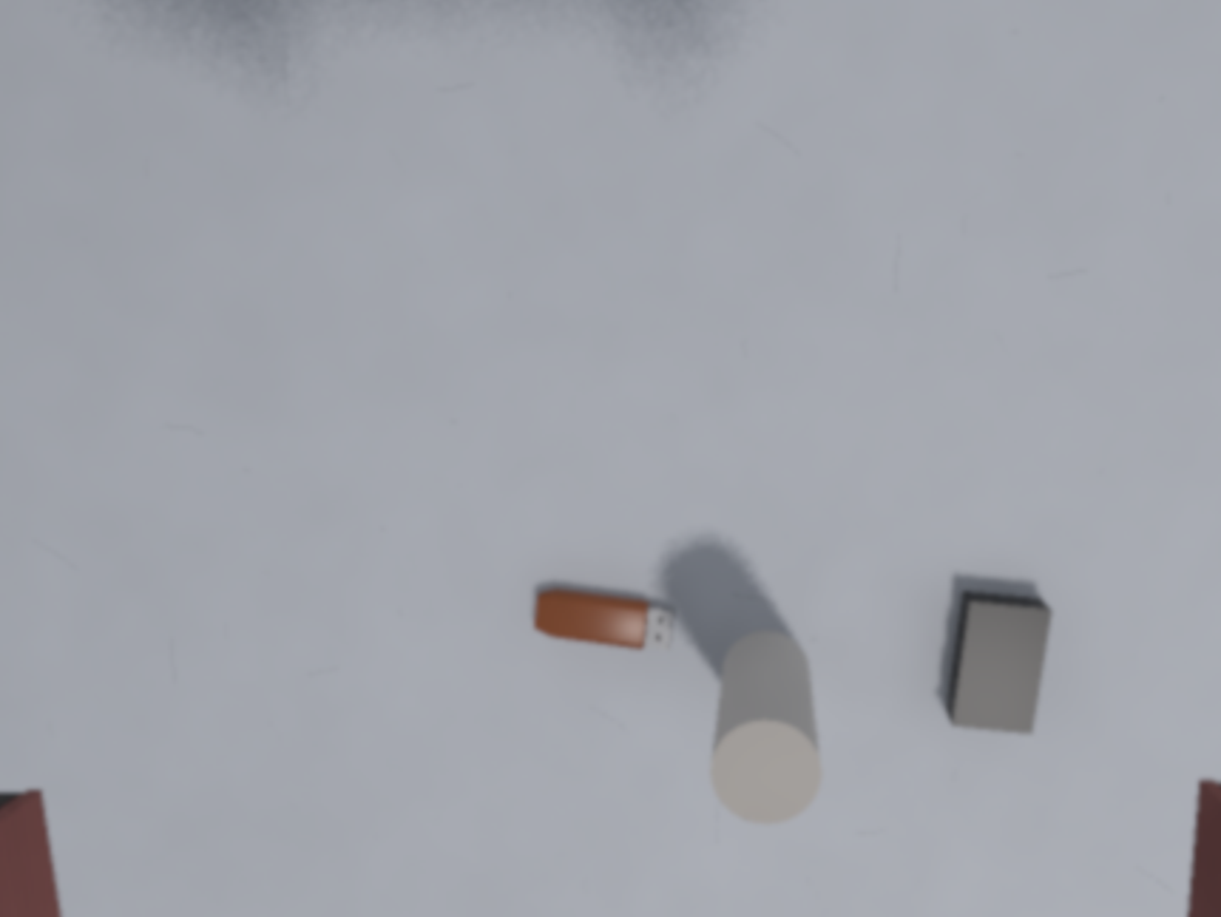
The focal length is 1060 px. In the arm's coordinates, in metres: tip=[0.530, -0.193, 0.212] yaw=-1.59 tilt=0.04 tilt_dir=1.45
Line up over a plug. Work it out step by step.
Plug: at (603, 620)
Going straight down, the gripper lands at: (728, 453)
Gap right in the image ≈ -0.043 m
Gap up in the image ≈ -0.057 m
Image right, in the arm's axes = (cos(yaw), sin(yaw)) = (cos(-1.59), sin(-1.59)) = (-0.019, -1.000)
Image up, in the arm's axes = (-sin(yaw), cos(yaw)) = (1.000, -0.019)
Move = gap right · image right + gap up · image up = -0.043 · (-0.019, -1.000) + (-0.057) · (1.000, -0.019) = (-0.056, 0.044) m
Target = tip + move = (0.530, -0.193) + (-0.056, 0.044) = (0.474, -0.149) m
Length of the move = √((-0.056)² + 0.044²) = 0.071 m
Lined up already (within 0.02 m)? 0.071 ≥ 0.02, so no
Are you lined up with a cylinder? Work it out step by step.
Cylinder: at (765, 731)
Going straight down, the gripper lands at: (728, 453)
Gap right in the image ≈ 0.012 m
Gap up in the image ≈ -0.066 m
Image right, in the arm's axes = (cos(yaw), sin(yaw)) = (cos(-1.59), sin(-1.59)) = (-0.019, -1.000)
Image up, in the arm's axes = (-sin(yaw), cos(yaw)) = (1.000, -0.019)
Move = gap right · image right + gap up · image up = 0.012 · (-0.019, -1.000) + (-0.066) · (1.000, -0.019) = (-0.066, -0.011) m
Target = tip + move = (0.530, -0.193) + (-0.066, -0.011) = (0.464, -0.204) m
Length of the move = √((-0.066)² + (-0.011)²) = 0.067 m
Lined up (within 0.02 m)? 0.067 ≥ 0.02, so no
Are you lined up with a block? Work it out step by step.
Block: at (998, 662)
Going straight down, the gripper lands at: (728, 453)
Gap right in the image ≈ 0.089 m
Gap up in the image ≈ -0.068 m
Image right, in the arm's axes = (cos(yaw), sin(yaw)) = (cos(-1.59), sin(-1.59)) = (-0.019, -1.000)
Image up, in the arm's axes = (-sin(yaw), cos(yaw)) = (1.000, -0.019)
Move = gap right · image right + gap up · image up = 0.089 · (-0.019, -1.000) + (-0.068) · (1.000, -0.019) = (-0.070, -0.088) m
Target = tip + move = (0.530, -0.193) + (-0.070, -0.088) = (0.460, -0.281) m
Length of the move = √((-0.070)² + (-0.088)²) = 0.112 m
Lined up (within 0.02 m)? 0.112 ≥ 0.02, so no
